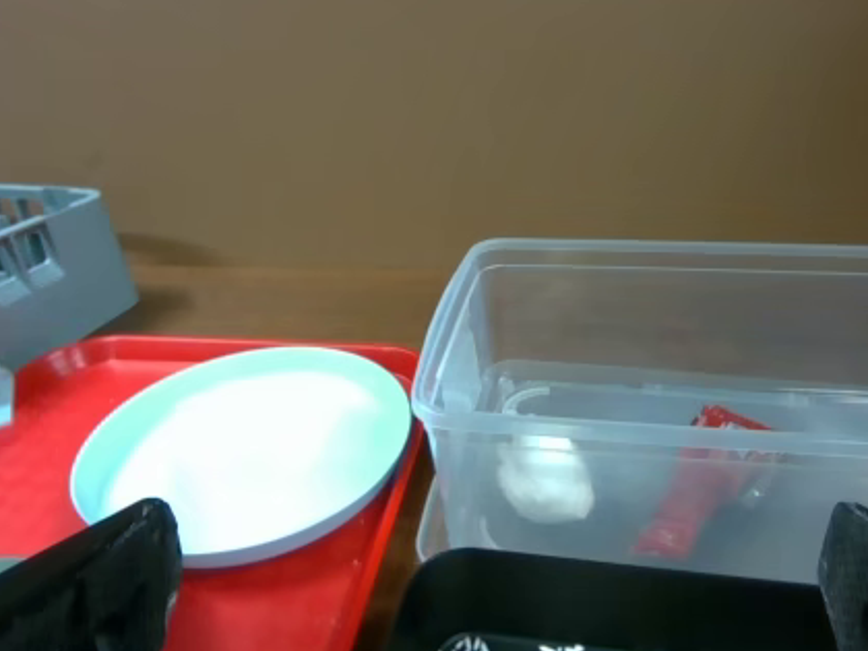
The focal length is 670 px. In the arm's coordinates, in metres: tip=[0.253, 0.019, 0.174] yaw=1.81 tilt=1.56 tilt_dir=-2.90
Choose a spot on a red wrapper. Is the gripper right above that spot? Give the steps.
Red wrapper: at (716, 474)
Spot straight below the gripper: below the picture
Error right in the picture ≈ 0.080 m
Error up in the picture ≈ 0.132 m
Picture right, in the arm's axes = (cos(yaw), sin(yaw)) = (cos(1.81), sin(1.81)) = (-0.237, 0.972)
Picture up, in the arm's axes = (-sin(yaw), cos(yaw)) = (-0.972, -0.237)
Move = error right × picture right + error up × picture up = 0.080 × (-0.237, 0.972) + 0.132 × (-0.972, -0.237) = (-0.147, 0.046) m
New position = tip + move = (0.253, 0.019) + (-0.147, 0.046) = (0.106, 0.065) m
Distance to move = √((-0.147)² + 0.046²) = 0.154 m
Lined up (within 0.02 m)? 0.154 ≥ 0.02, so no
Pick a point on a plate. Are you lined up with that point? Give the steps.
Plate: at (261, 441)
Spot straight below the gripper: below the picture
Error right in the picture ≈ -0.149 m
Error up in the picture ≈ 0.250 m
Picture right, in the arm's axes = (cos(yaw), sin(yaw)) = (cos(1.81), sin(1.81)) = (-0.237, 0.972)
Picture up, in the arm's axes = (-sin(yaw), cos(yaw)) = (-0.972, -0.237)
Move = error right × picture right + error up × picture up = -0.149 × (-0.237, 0.972) + 0.250 × (-0.972, -0.237) = (-0.208, -0.204) m
New position = tip + move = (0.253, 0.019) + (-0.208, -0.204) = (0.045, -0.185) m
Distance to move = √((-0.208)² + (-0.204)²) = 0.291 m
Lined up (within 0.02 m)? 0.291 ≥ 0.02, so no
